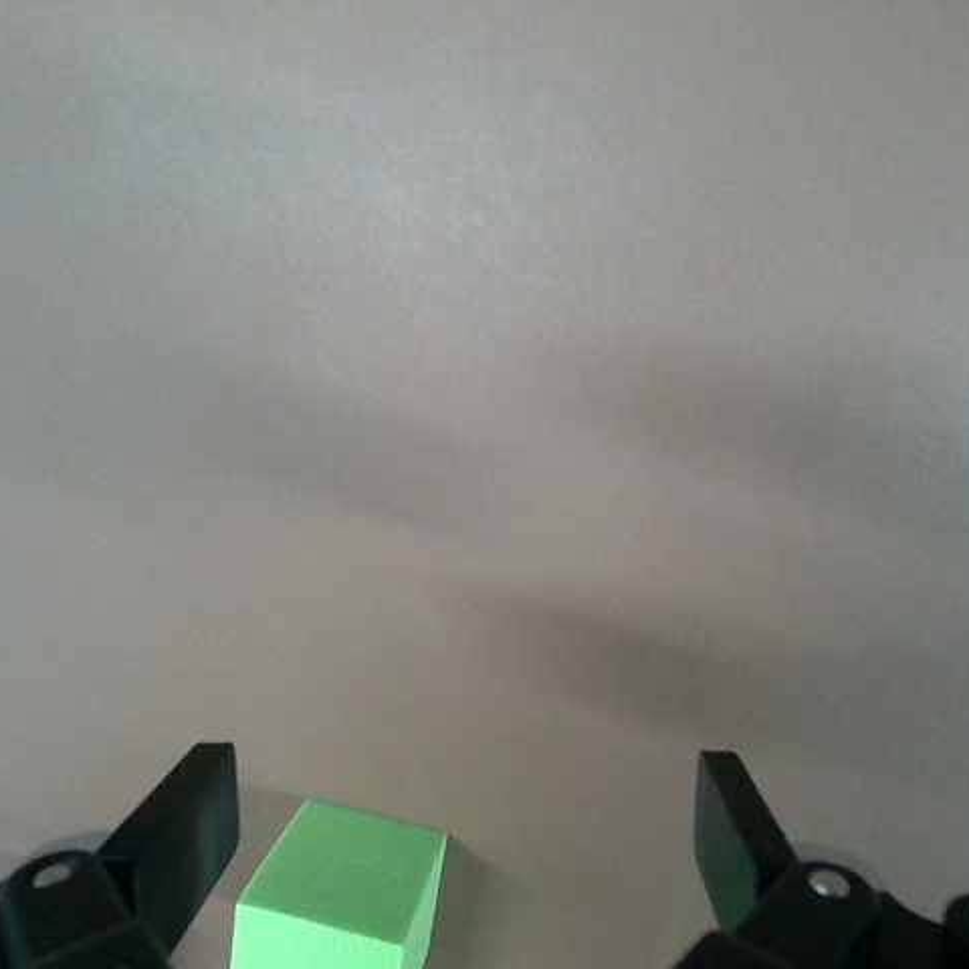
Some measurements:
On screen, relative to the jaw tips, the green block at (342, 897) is lower.
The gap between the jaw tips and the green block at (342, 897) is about 0.15 metres.
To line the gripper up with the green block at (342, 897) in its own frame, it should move 0.05 metres to the left and 0.09 metres down.
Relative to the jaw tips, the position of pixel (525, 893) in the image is lower.
